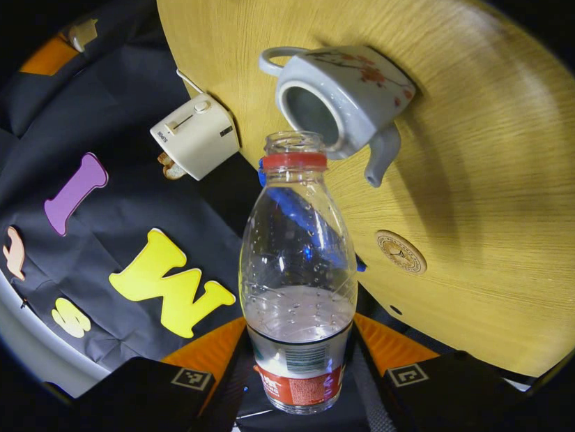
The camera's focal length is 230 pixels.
farther of the spot at (x=164, y=308) and the spot at (x=486, y=233) ... spot at (x=164, y=308)
depth to the spot at (x=360, y=341) (cm) ... 9.0
farther from lens, the spot at (x=276, y=153) or the spot at (x=271, y=124) ... spot at (x=271, y=124)
